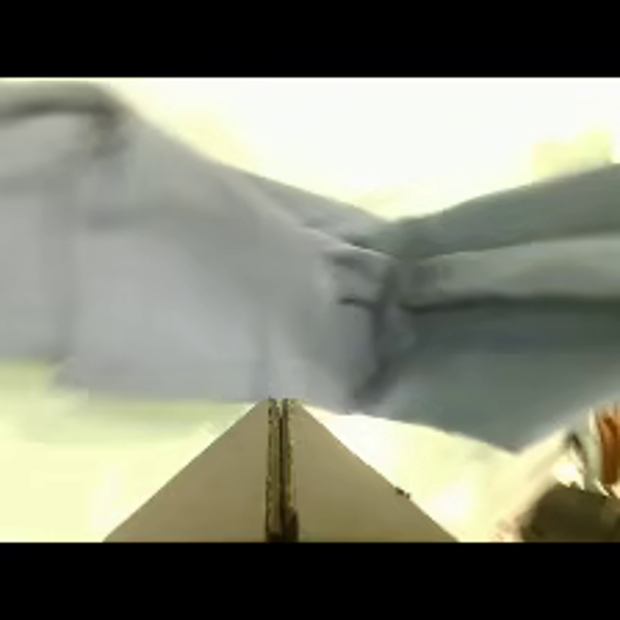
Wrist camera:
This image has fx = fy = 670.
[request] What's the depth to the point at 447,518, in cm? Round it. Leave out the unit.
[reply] 60
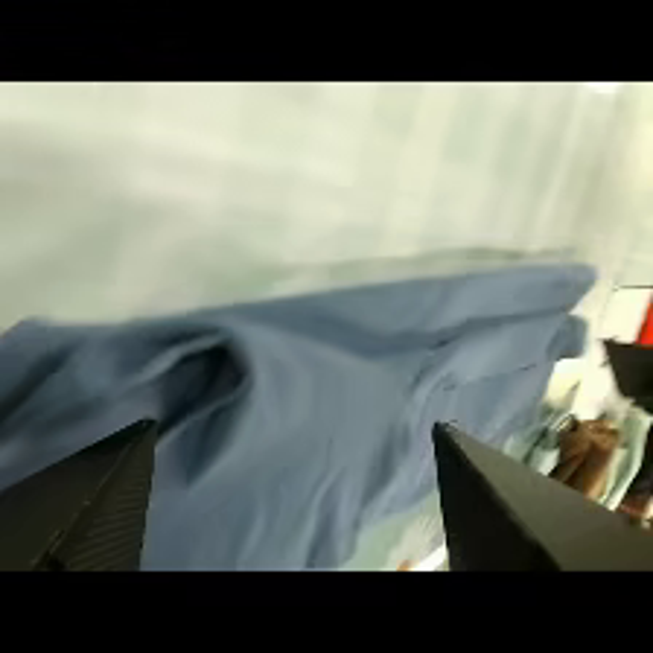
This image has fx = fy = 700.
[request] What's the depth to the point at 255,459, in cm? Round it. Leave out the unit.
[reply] 31
